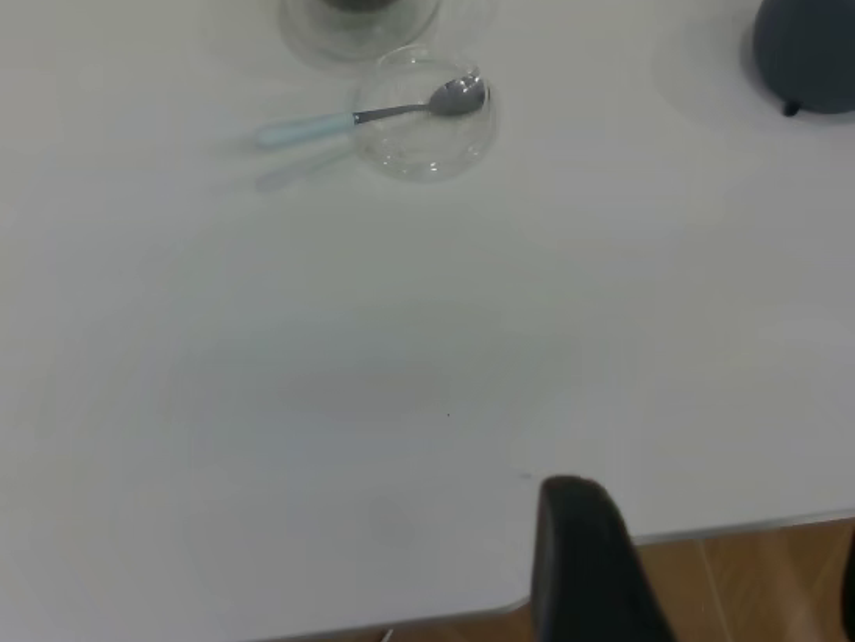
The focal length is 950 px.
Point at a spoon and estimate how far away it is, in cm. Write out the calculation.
Pixel: (461, 96)
Edges: (266, 146), (486, 89)
Size in pixels = sqrt((486 - 266)^2 + (146 - 89)^2) = 227 px
Real size ≈ 13.7 cm
Distance from the camera = focal length * real size / size in pixels = 950 * 13.7 / 227 = 57.3 cm
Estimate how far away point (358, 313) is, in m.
0.519
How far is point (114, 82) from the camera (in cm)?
59.2
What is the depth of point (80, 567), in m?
0.467
